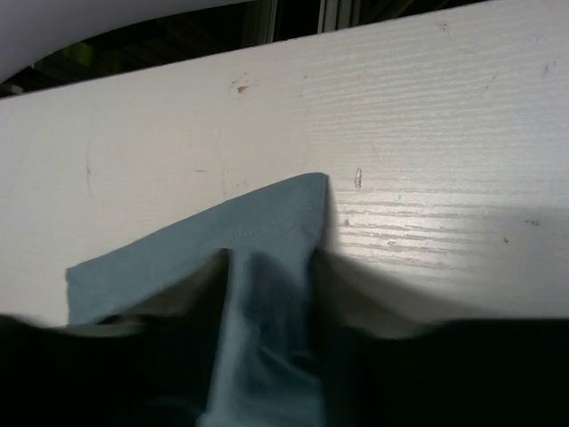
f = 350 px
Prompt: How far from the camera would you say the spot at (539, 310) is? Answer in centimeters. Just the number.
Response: 11.1

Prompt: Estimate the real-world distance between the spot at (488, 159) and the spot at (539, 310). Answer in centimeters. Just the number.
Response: 5.3

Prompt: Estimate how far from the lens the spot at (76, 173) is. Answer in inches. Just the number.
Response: 9.7

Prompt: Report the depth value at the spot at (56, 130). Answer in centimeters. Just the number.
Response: 26.5

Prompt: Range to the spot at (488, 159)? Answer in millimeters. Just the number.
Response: 122

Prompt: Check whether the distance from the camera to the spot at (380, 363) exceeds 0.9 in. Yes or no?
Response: Yes.

